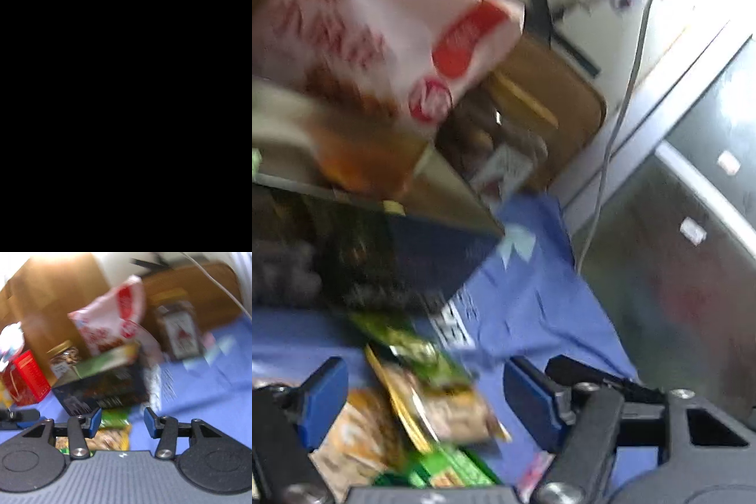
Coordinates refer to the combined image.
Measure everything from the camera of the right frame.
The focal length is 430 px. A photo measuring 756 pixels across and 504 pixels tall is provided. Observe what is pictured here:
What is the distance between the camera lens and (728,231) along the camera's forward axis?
568mm

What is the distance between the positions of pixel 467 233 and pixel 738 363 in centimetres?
47.8

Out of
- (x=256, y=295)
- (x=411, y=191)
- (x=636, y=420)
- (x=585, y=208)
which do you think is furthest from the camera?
(x=585, y=208)

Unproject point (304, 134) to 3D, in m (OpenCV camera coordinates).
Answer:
(-0.143, -0.088, 0.283)

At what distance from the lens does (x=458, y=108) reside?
42.6cm

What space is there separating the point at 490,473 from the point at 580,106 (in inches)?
19.84

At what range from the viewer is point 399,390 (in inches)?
7.97

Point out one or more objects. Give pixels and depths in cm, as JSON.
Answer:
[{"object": "glossy pink snack bag", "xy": [376, 24], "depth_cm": 28.7}, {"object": "dark rectangular tin box", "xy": [318, 256], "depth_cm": 20.9}]

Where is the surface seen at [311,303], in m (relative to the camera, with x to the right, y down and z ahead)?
(-0.111, 0.030, 0.231)

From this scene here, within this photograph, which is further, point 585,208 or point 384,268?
point 585,208

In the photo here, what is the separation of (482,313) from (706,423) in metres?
0.303

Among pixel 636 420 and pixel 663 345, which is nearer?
pixel 636 420

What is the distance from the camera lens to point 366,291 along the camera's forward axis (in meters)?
0.255

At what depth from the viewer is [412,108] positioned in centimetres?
34.0

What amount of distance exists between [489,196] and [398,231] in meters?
0.231

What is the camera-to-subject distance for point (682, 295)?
1.971ft

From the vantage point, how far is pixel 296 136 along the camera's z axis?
11.02 inches

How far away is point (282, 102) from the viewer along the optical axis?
0.841ft
